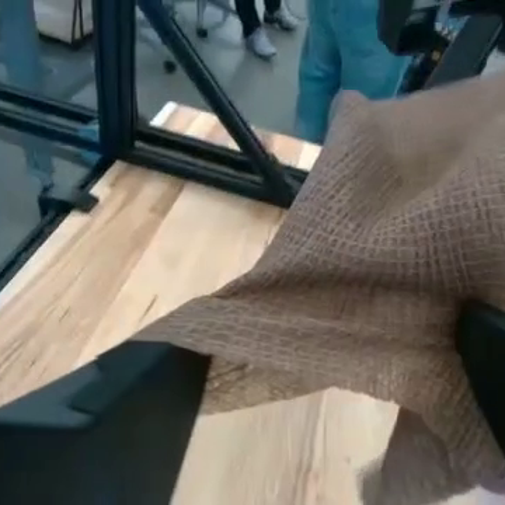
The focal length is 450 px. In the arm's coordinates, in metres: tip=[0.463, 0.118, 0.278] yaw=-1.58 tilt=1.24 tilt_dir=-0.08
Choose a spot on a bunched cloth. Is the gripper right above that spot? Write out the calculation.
Bunched cloth: at (408, 239)
Spot straight below the gripper: (337, 326)
Gap right in the image ≈ 0.009 m
Gap up in the image ≈ 0.004 m
Image right, in the arm's axes = (cos(yaw), sin(yaw)) = (cos(-1.58), sin(-1.58)) = (-0.009, -1.000)
Image up, in the arm's axes = (-sin(yaw), cos(yaw)) = (1.000, -0.009)
Move = gap right * image right + gap up * image up = 0.009 * (-0.009, -1.000) + 0.004 * (1.000, -0.009) = (0.004, -0.009) m
New position = tip + move = (0.463, 0.118) + (0.004, -0.009) = (0.467, 0.109) m
Distance to move = sqrt(0.004^2 + (-0.009)^2) = 0.010 m
Lined up (within 0.02 m)? 0.010 < 0.02, so yes
